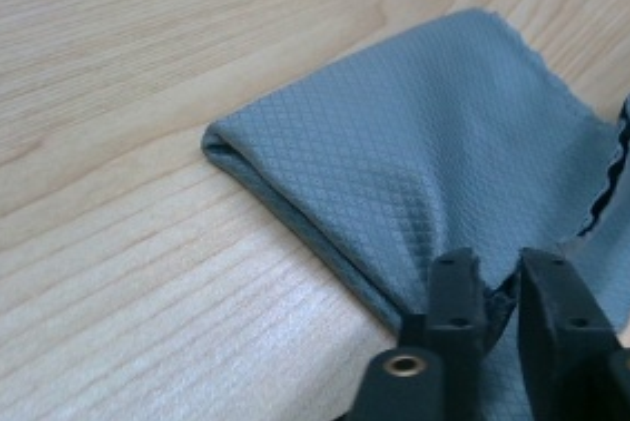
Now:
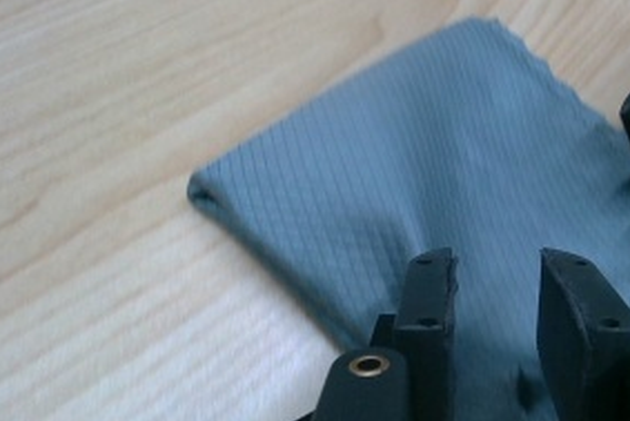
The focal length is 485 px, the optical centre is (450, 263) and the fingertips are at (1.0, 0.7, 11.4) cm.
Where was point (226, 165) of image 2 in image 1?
[247, 116]
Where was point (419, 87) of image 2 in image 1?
[431, 62]
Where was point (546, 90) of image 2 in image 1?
[541, 80]
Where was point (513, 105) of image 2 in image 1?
[512, 90]
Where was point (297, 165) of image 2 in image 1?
[320, 120]
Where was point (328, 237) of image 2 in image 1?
[350, 187]
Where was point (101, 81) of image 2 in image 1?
[105, 35]
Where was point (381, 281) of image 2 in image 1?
[399, 232]
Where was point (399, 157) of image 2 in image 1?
[416, 120]
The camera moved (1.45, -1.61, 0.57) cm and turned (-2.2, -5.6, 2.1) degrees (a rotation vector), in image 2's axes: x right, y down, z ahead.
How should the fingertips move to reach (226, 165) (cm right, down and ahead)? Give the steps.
In image 1: (247, 116)
Lens distortion: small
Corrected for the turn = (247, 116) rotated by (2.2, 5.6, -2.1) degrees = (293, 108)
Disparity in x = 293 - 226 = 67 px
Pixels from centre = 293 - 450 = -157 px
Depth = (focal length * move right - pixels from centre * move ahead) / disparity = (485 * 1.45 - (-157) * 0.57) / 67 = (703.25 - (-89.49)) / 67 = 792.74 / 67 = 11.8 cm
Right of the camera = (x - centre x) * depth / focal length = (226 - 450) * 11.8 / 485 = -5.4 cm
Down from the camera = (y - centre y) * depth / focal length = (165 - 263) * 11.8 / 485 = -2.4 cm
From the fingertips = (right, down, depth) - fingertips = (-5.4, -2.4, 11.8) - (1.0, 0.7, 11.4) = (-6.4, -3.1, 0.4) cm
Is that point where the fingertips would close? no
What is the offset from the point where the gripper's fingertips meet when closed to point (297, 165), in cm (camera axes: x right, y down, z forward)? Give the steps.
In image 1: (320, 120)
Lens distortion: small
Corrected for the turn = (320, 120) rotated by (2.2, 5.6, -2.1) degrees = (363, 107)
Disparity in x = 363 - 297 = 66 px
Pixels from centre = 363 - 450 = -87 px
Depth = (focal length * move right - pixels from centre * move ahead) / disparity = (485 * 1.45 - (-87) * 0.57) / 66 = (703.25 - (-49.59)) / 66 = 752.84 / 66 = 11.4 cm
Right of the camera = (x - centre x) * depth / focal length = (297 - 450) * 11.4 / 485 = -3.6 cm
Down from the camera = (y - centre y) * depth / focal length = (165 - 263) * 11.4 / 485 = -2.3 cm
From the fingertips = (right, down, depth) - fingertips = (-3.6, -2.3, 11.4) - (1.0, 0.7, 11.4) = (-4.6, -3.0, 0.0) cm
Is that point where the fingertips would close? no
